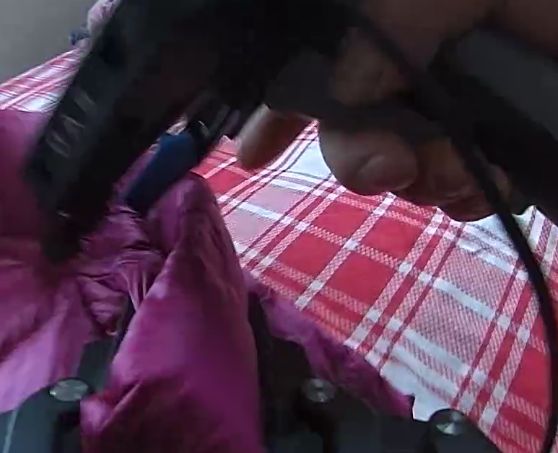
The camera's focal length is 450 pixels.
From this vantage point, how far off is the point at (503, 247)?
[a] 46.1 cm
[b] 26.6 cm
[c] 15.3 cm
[b]
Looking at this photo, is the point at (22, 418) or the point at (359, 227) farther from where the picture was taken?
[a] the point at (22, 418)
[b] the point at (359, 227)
[b]
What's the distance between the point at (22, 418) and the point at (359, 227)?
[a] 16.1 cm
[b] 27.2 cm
[b]
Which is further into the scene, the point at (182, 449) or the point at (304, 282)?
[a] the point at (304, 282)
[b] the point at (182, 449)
[a]
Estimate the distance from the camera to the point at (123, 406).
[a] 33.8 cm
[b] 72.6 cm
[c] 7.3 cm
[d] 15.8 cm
[c]
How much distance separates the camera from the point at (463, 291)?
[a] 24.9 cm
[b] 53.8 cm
[a]
